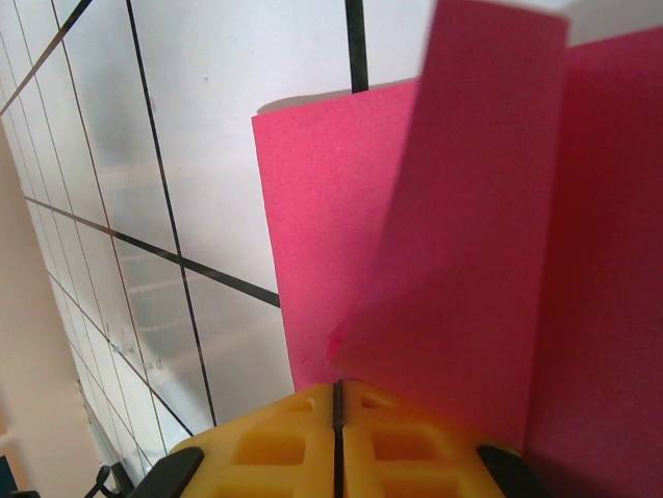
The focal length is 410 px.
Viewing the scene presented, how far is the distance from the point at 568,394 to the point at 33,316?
69.6 centimetres

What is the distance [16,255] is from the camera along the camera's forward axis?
1.811ft

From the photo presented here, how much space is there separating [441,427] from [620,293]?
3.6 cm

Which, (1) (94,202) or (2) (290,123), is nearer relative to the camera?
(2) (290,123)

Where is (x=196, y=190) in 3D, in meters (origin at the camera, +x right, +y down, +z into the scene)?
(-0.043, -0.018, 0.129)

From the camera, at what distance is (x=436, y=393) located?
73mm

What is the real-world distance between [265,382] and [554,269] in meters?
0.097

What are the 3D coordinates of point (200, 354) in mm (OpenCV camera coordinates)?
(-53, 43, 167)

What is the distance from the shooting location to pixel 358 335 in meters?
0.084

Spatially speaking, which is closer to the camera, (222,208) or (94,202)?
(222,208)

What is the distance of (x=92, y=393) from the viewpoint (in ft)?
1.740

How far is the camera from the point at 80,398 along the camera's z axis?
0.637m

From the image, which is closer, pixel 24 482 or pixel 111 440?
pixel 111 440

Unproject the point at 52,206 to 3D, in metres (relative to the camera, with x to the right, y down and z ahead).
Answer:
(-0.252, -0.038, 0.367)

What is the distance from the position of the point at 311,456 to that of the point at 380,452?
0.015 metres

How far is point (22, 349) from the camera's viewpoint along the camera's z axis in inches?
22.69

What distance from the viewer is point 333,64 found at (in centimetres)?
7.3

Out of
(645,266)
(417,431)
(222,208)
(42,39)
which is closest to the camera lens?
(645,266)

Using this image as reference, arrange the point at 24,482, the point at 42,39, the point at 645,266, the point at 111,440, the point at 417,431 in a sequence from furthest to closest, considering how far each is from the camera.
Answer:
the point at 24,482, the point at 111,440, the point at 42,39, the point at 417,431, the point at 645,266

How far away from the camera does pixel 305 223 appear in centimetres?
8.8

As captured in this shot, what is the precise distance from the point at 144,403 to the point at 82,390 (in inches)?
16.96

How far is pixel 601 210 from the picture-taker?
4.7 centimetres

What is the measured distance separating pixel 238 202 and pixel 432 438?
74 millimetres
